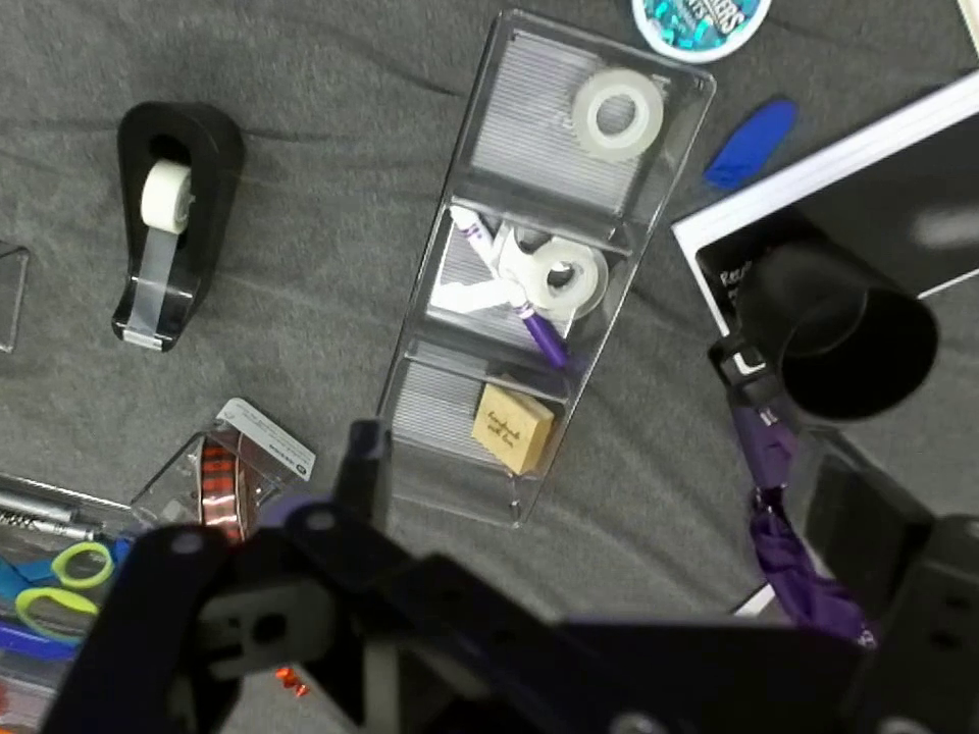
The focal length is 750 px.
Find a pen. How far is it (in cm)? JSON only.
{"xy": [468, 220], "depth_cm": 49.5}
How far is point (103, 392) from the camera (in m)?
0.592
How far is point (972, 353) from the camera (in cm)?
53.2
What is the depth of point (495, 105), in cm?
47.2
